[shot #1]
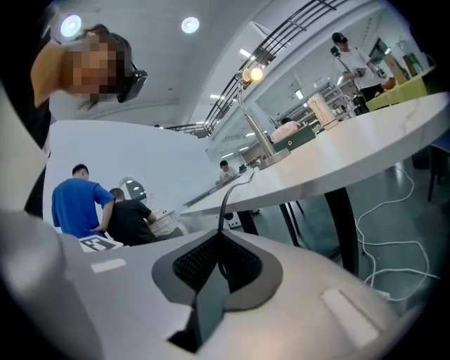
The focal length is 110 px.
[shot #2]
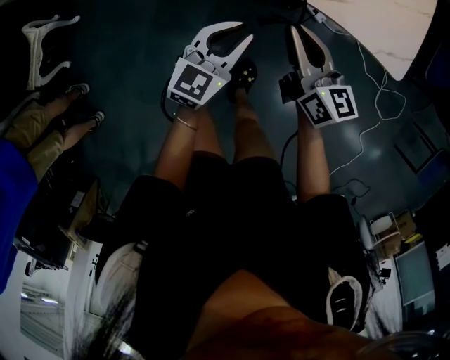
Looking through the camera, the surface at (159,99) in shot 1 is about 4.17 m away.
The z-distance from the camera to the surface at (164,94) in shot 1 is 4.02 m.
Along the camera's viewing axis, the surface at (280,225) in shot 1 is 1.09 m out.
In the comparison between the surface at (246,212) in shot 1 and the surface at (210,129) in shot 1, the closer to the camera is the surface at (246,212) in shot 1.
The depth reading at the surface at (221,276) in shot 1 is 0.78 m.
